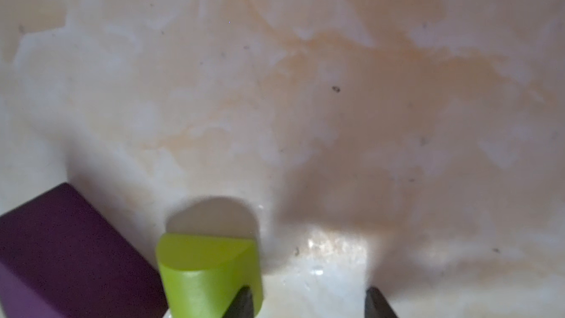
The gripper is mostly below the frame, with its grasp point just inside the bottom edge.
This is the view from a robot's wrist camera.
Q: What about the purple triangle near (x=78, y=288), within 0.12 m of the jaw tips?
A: Yes.
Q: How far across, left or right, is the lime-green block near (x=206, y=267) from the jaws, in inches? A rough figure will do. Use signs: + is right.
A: -1
